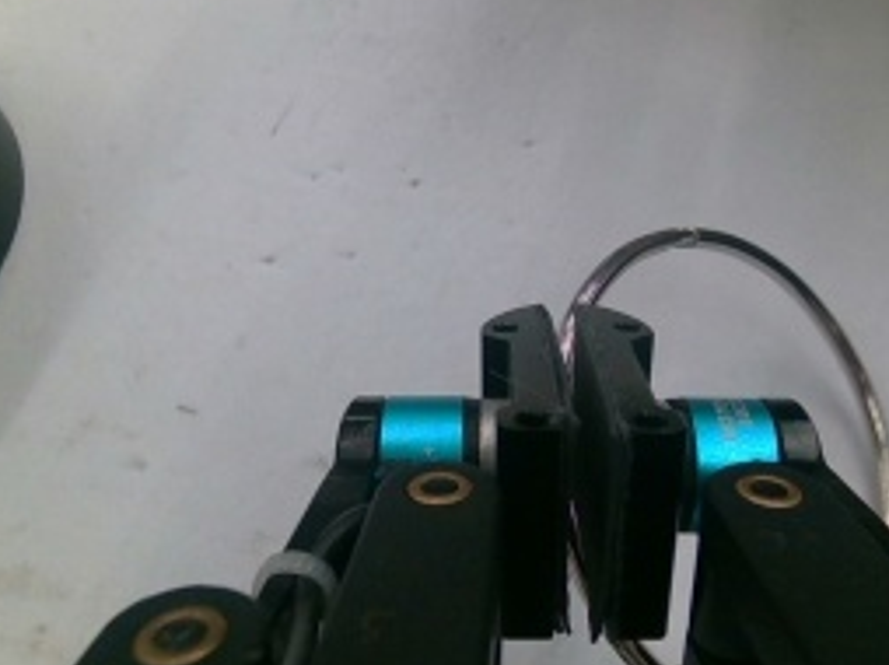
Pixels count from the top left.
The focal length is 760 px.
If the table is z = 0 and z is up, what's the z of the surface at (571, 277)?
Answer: Approx. 0 millimetres
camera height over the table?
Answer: Approx. 147 millimetres
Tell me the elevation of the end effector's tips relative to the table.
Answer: Approx. 45 millimetres
